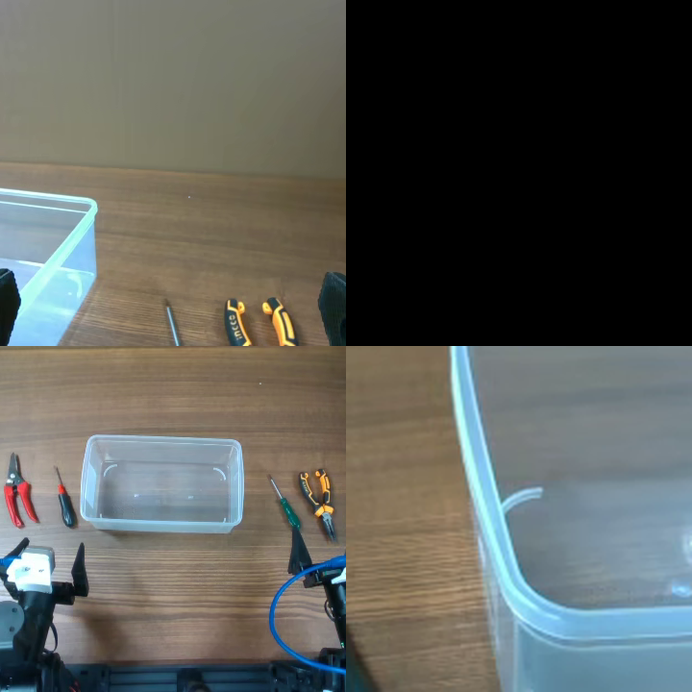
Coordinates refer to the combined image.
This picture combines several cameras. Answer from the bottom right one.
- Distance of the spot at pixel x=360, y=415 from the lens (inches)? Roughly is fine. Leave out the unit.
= 16
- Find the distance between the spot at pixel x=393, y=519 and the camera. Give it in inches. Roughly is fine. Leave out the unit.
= 14
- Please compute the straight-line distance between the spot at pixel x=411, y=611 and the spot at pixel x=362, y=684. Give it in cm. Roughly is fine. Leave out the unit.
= 5
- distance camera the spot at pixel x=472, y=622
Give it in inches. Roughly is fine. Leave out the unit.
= 12
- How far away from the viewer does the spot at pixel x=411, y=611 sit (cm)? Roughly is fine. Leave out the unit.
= 30
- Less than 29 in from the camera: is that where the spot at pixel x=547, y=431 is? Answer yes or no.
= yes
